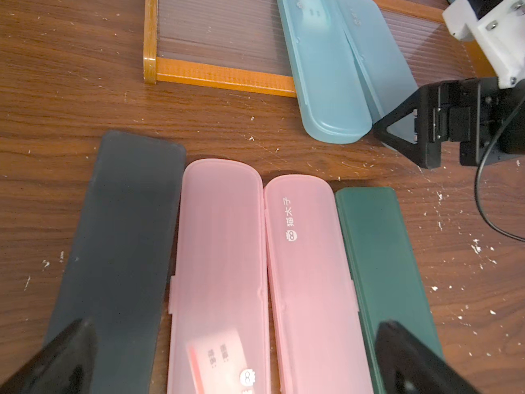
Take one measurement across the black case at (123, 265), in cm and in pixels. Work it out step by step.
Actual span ≈ 6.9 cm
Edges: (69, 255), (169, 274)
Span in pixels = √((169 − 69)² + (274 − 255)²) = 102 px
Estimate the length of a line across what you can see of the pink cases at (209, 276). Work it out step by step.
Actual span ≈ 7.5 cm
Edges: (173, 276), (267, 276)
Span in pixels = 267 − 173 = 94 px
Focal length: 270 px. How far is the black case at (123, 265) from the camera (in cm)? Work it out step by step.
Depth = focal length × actual span ÷ span in pixels = 270 × 6.9 ÷ 102 = 18.3 cm
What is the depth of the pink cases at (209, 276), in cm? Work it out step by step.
Depth = focal length × actual span ÷ span in pixels = 270 × 7.5 ÷ 94 = 21.5 cm
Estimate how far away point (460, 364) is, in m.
0.275
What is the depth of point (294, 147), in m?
0.306
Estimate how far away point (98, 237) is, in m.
0.196
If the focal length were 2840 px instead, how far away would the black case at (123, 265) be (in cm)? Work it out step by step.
Depth = focal length × actual span ÷ span in pixels = 2840 × 6.9 ÷ 102 = 192.1 cm
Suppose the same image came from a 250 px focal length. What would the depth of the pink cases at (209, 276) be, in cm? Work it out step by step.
Depth = focal length × actual span ÷ span in pixels = 250 × 7.5 ÷ 94 = 19.9 cm
